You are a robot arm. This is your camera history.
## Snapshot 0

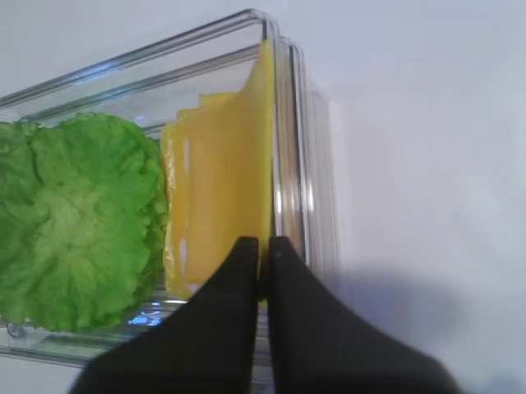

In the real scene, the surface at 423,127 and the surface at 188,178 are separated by 5in, point to point.
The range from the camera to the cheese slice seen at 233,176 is 7in.
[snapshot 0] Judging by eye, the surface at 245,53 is 7in from the camera.
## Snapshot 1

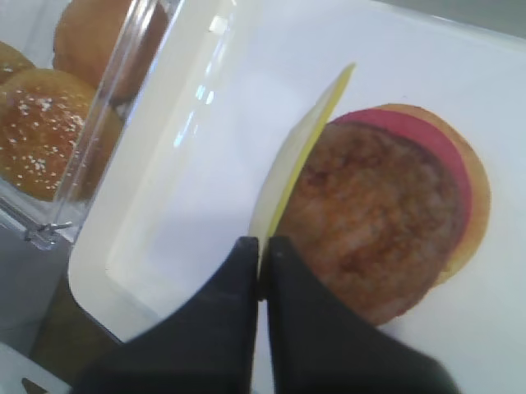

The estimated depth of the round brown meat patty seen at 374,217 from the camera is 7in.
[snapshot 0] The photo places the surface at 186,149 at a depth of 8in.
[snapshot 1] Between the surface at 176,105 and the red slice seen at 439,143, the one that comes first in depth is the red slice seen at 439,143.
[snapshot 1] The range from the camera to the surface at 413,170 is 7in.
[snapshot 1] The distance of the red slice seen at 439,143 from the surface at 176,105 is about 7in.
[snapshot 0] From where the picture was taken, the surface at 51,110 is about 9in away.
